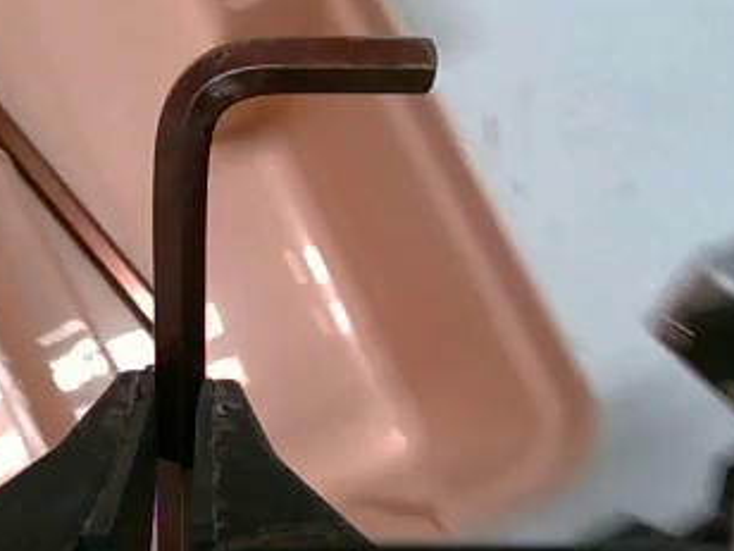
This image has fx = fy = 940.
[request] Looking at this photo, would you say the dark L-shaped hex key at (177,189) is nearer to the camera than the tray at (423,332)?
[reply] yes
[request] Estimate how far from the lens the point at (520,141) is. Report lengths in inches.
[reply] 15.8 in
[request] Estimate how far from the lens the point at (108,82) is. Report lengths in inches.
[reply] 14.1 in
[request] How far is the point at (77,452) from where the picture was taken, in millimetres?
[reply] 104 mm
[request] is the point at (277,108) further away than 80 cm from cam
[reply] no
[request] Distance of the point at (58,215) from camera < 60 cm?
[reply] yes
